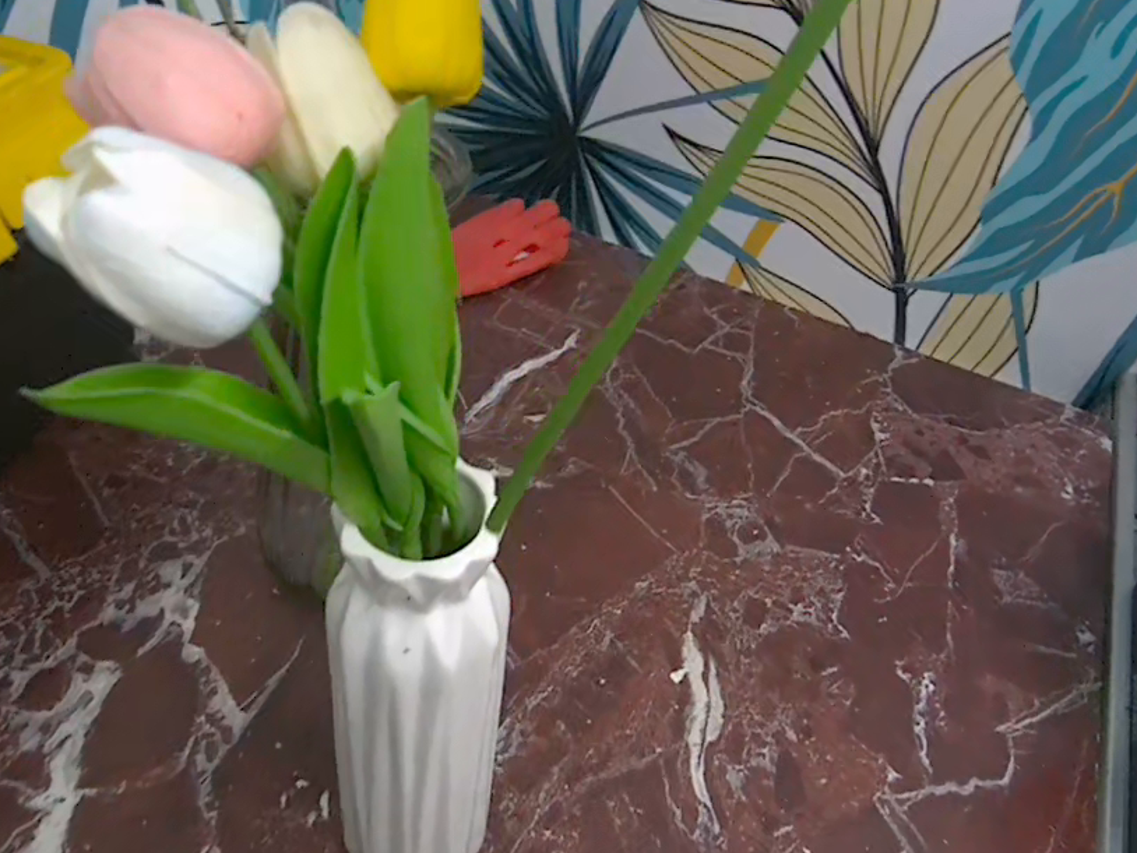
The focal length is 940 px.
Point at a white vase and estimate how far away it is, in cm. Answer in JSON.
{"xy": [416, 617], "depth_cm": 28.3}
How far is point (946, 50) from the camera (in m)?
0.65
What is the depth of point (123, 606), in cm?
47.5
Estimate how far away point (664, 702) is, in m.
0.46
